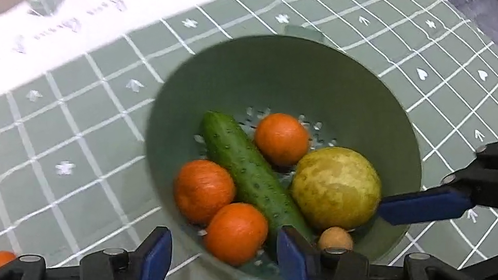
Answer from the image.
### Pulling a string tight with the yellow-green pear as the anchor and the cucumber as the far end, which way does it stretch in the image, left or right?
left

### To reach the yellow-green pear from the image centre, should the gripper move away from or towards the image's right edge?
towards

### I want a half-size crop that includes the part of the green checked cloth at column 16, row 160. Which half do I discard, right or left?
right

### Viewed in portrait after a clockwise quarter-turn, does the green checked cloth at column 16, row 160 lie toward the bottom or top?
top

